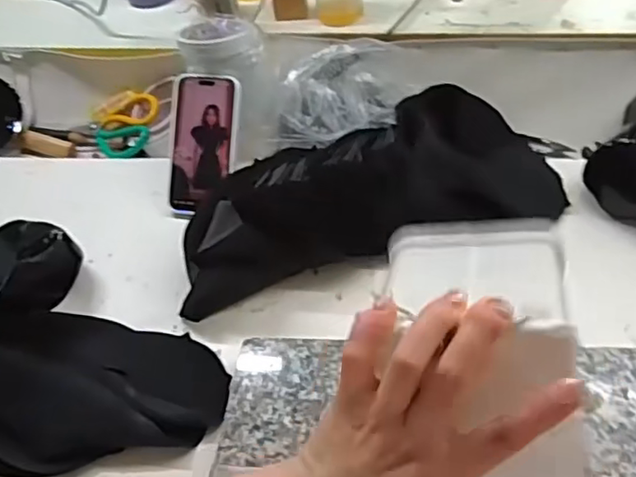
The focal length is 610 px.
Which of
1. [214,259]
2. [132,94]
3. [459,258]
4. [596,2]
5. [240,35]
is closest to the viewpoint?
[459,258]

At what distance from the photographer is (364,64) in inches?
30.35

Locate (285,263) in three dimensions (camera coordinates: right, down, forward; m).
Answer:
(-0.034, 0.027, 0.652)

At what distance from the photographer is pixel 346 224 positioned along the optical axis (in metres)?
0.649

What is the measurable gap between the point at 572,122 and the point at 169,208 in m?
0.532

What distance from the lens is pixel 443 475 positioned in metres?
0.287

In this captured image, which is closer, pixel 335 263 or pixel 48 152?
pixel 335 263

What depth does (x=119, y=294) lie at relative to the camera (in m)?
0.680

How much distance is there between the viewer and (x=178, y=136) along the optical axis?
2.441ft

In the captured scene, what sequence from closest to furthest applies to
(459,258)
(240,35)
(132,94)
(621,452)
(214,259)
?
(459,258) → (621,452) → (214,259) → (240,35) → (132,94)

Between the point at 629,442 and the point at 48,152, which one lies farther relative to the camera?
the point at 48,152

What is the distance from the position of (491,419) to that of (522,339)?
40mm

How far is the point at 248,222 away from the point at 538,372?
0.375m

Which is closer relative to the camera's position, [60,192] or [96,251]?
[96,251]

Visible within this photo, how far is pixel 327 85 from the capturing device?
0.772m

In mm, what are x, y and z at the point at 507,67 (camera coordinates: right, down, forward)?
(250, -227, 789)

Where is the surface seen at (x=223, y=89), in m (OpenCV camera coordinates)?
(-0.112, -0.177, 0.731)

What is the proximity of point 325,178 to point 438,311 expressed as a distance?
1.130 feet

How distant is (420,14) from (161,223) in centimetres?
44.2

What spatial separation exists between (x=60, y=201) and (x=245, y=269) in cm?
30.9

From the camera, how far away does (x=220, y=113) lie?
0.730 metres

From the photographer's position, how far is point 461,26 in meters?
0.796

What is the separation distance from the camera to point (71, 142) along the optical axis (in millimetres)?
925
